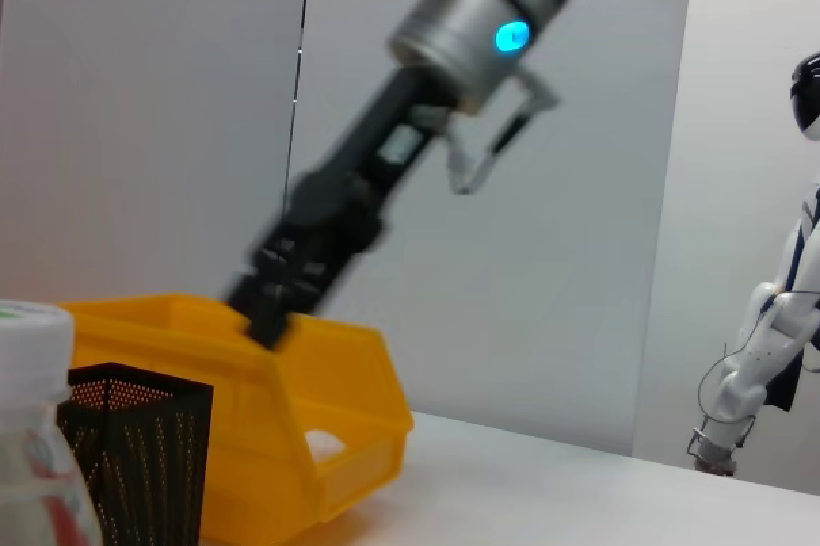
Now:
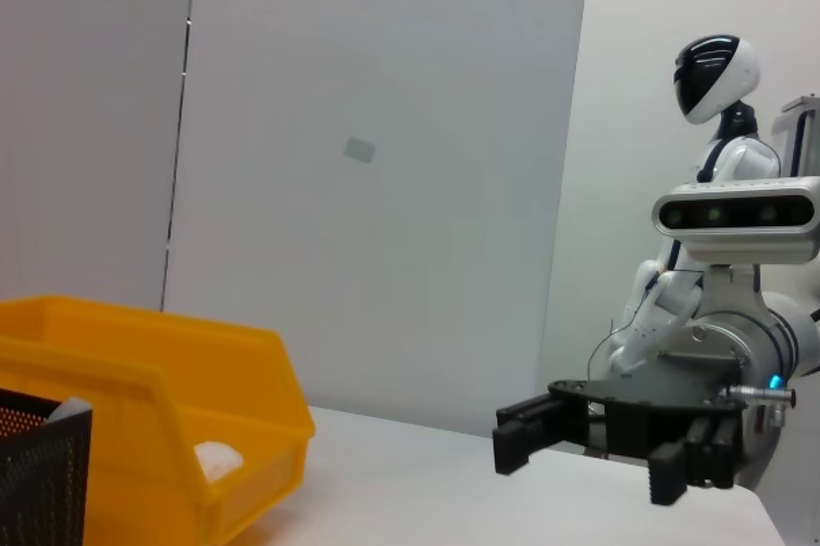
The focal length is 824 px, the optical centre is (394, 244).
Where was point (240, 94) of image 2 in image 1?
[347, 111]
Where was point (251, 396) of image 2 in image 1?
[354, 390]
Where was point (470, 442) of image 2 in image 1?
[570, 450]
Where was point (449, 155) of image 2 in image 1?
[548, 166]
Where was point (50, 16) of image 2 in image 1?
[178, 41]
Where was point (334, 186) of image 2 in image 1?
[435, 197]
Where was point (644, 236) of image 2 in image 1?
[761, 256]
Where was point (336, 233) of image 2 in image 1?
[437, 243]
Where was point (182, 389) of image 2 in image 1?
[291, 382]
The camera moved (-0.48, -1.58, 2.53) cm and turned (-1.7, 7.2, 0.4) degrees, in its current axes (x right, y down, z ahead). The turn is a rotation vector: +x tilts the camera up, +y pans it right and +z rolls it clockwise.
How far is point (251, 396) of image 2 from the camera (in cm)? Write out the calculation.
Same point in image 1: (354, 390)
Lens distortion: small
With the camera's turn undone = (354, 390) rotated by (1.7, -7.2, -0.4) degrees = (250, 367)
Parallax in y = 367 - 396 = -29 px
Pixels from centre = 367 - 244 = 123 px
Depth = (focal length · move down - pixels from centre · move ahead) / parallax = (824 · (-1.58) - 123 · 2.53) / (-29) = (-1301.92 - 311.19) / (-29) = -1613.11 / (-29) = 55.6 cm
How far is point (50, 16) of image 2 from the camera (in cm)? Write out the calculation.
Same point in image 1: (178, 41)
Lens distortion: small
With the camera's turn undone = (178, 41) rotated by (1.7, -7.2, -0.4) degrees = (59, 7)
Parallax in x = 59 - 50 = 9 px, too small to triangulate
Depth by eye ≈ 66.2 cm
